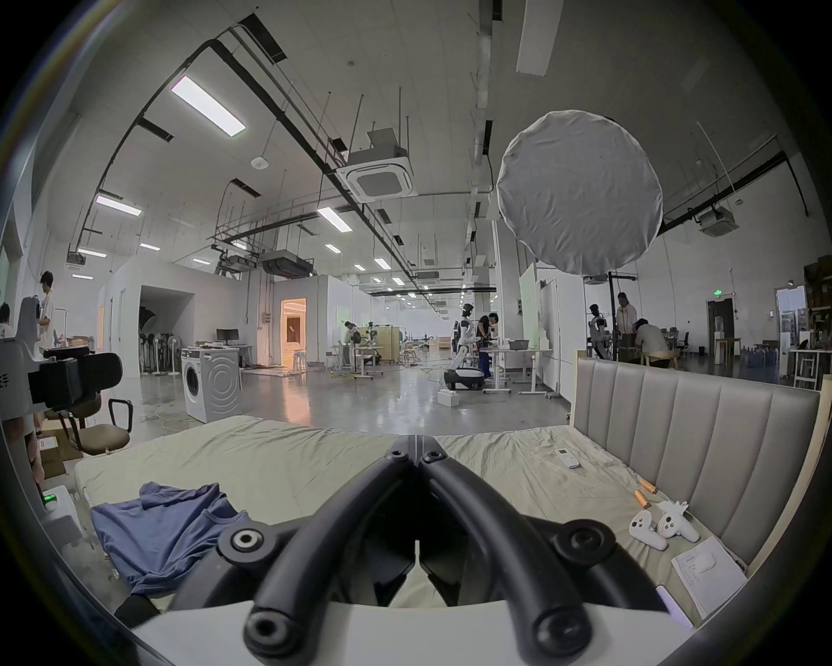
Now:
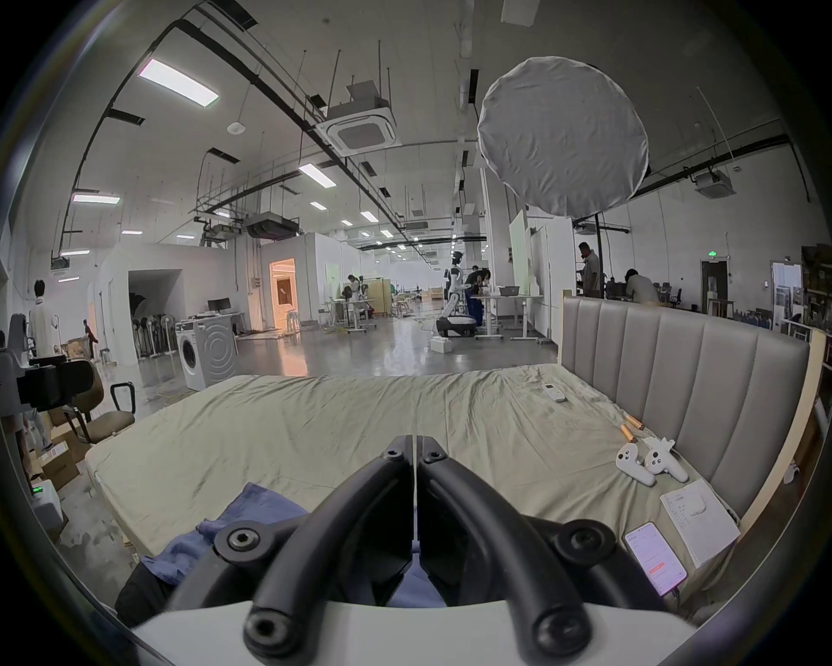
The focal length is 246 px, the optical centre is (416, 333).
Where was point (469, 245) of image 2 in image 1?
[479, 296]
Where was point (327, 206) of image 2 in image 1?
[342, 249]
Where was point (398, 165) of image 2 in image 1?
[413, 215]
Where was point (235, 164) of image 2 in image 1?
[256, 198]
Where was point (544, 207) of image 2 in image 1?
[559, 266]
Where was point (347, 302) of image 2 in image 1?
[355, 347]
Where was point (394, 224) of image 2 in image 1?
[406, 272]
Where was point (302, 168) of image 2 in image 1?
[320, 210]
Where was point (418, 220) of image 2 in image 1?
[430, 269]
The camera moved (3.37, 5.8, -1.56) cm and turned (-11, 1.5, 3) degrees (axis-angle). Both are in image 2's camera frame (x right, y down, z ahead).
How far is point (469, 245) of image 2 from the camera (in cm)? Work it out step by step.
Same point in image 1: (479, 296)
Lens distortion: small
With the camera's turn undone = (479, 296) rotated by (11, -1.5, -3) degrees = (472, 243)
Shift in x = 472 - 469 = 3 px, too small to triangulate
Estimated depth ≈ 739.8 cm
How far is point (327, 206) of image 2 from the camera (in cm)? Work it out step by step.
Same point in image 1: (342, 249)
Lens distortion: too large to triangulate
Estimated depth ≈ 760.9 cm
